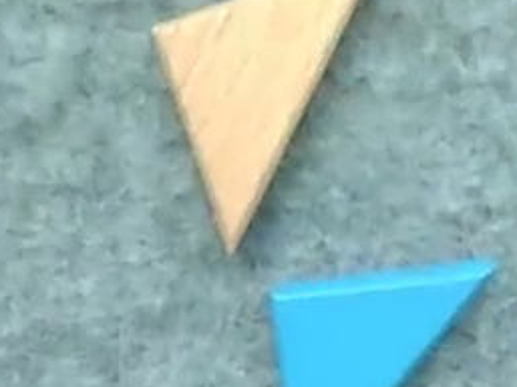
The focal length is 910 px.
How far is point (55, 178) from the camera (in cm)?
14.2
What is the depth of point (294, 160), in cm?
14.0
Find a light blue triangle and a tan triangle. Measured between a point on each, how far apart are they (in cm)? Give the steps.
Light blue triangle: pixel (351, 337), depth ≈ 13.7 cm
Tan triangle: pixel (248, 59), depth ≈ 12.9 cm
Difference across the image ≈ 4.2 cm
Depth difference = 13.7 − 12.9 = 0.8 cm
Distance = √(difference across the image² + depth difference²) = √(4.2² + 0.8²) = 4.3 cm
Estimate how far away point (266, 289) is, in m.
0.144
